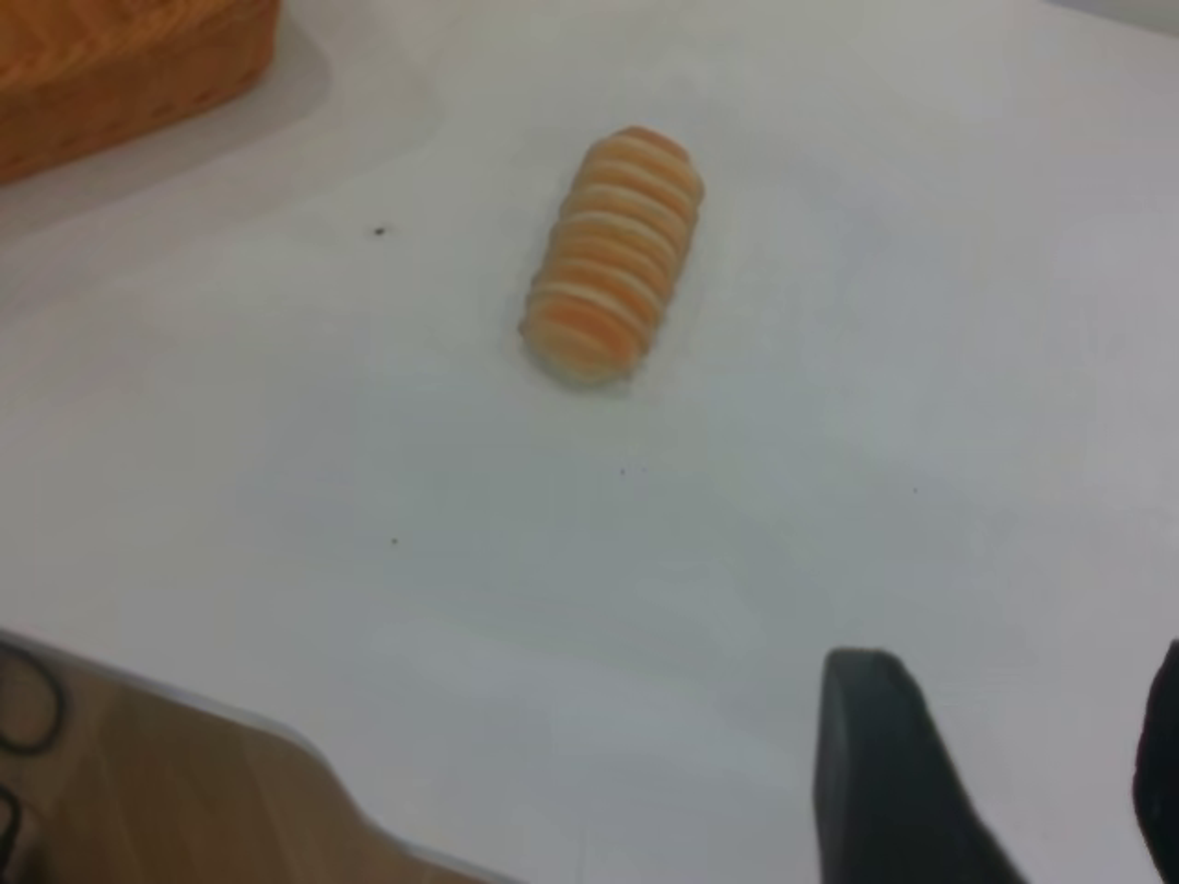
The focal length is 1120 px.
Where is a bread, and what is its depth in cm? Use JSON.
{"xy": [612, 258], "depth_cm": 50.1}
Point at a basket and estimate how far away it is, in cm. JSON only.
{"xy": [111, 76], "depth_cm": 50.7}
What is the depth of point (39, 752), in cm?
127.3
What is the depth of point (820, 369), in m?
0.531
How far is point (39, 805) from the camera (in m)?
1.244
